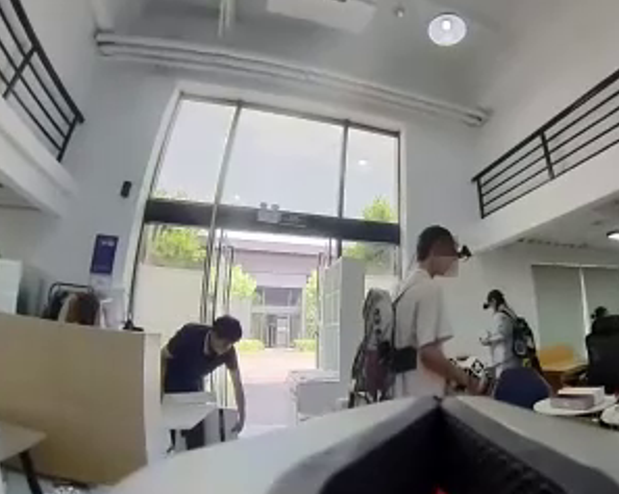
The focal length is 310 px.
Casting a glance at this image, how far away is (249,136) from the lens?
417.1 cm

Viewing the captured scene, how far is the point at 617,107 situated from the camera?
6.185ft

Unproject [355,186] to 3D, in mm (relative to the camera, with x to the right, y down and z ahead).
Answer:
(594, -820, 4207)

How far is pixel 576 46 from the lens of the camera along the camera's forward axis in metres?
2.33

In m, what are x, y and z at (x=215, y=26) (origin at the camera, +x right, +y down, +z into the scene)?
(-1.403, -2.833, 3.818)

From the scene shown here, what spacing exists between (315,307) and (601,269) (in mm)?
5001

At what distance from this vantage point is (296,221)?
13.040 feet

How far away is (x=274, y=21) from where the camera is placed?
3841 mm

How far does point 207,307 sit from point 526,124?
4457 mm

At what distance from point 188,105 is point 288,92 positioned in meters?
1.32

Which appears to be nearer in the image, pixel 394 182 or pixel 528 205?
pixel 528 205

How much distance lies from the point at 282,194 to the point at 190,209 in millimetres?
1095

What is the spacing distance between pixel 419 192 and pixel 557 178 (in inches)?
70.24

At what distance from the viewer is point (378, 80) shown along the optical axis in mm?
4036

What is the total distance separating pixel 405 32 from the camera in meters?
3.78

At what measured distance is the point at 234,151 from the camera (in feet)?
13.42

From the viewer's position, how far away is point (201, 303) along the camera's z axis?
3665mm

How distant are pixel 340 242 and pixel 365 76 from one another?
2327 millimetres

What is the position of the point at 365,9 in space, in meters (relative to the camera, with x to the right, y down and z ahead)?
(0.474, -2.810, 3.191)

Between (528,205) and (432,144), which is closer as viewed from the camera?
(528,205)

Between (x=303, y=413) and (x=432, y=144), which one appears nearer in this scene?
(x=303, y=413)
